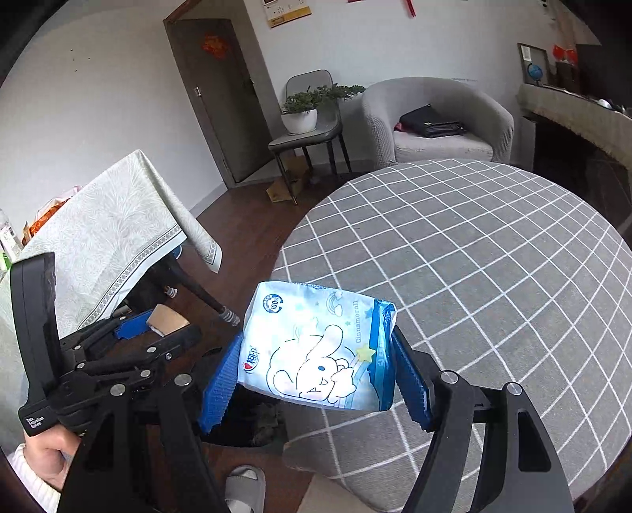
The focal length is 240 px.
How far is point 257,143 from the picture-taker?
2.481m

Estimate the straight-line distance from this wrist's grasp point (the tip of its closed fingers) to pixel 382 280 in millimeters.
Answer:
95

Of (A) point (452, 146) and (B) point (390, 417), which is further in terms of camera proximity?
(A) point (452, 146)

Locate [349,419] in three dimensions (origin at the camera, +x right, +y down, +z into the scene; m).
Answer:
(0.021, 0.093, 0.124)

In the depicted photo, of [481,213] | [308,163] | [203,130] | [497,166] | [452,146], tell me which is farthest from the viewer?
[203,130]

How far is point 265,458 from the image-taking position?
20.00 inches

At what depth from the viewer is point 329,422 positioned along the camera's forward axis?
12.6cm

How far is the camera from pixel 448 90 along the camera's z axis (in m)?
0.942

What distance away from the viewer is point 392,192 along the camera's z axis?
12.15 inches

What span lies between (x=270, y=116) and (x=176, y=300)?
237.3 cm

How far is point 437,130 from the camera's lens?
933 mm

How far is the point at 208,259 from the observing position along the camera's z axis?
667mm

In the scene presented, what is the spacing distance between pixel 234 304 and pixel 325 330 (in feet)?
3.191

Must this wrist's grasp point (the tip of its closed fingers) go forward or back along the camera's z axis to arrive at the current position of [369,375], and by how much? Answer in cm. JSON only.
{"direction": "back", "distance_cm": 3.3}

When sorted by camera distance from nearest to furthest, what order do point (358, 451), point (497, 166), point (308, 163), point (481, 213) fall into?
1. point (358, 451)
2. point (481, 213)
3. point (497, 166)
4. point (308, 163)

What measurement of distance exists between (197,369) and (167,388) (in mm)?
18

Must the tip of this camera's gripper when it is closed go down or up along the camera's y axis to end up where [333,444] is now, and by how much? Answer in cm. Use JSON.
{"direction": "down", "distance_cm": 6.8}

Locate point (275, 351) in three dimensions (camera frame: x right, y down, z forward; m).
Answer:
(-0.018, 0.040, 0.107)

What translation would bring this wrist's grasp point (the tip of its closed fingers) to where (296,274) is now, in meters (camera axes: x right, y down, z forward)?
(-0.020, -0.029, 0.107)

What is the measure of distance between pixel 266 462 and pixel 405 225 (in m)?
0.679

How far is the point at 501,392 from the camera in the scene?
6.0 centimetres

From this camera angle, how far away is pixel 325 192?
157.7cm

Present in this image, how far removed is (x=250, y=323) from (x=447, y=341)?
128mm

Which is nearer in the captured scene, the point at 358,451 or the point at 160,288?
the point at 358,451

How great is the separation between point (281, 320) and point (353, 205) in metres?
0.226

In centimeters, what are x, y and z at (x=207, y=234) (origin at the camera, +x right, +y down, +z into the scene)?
(-31.1, -9.0, 65.0)

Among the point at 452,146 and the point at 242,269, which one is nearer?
the point at 452,146
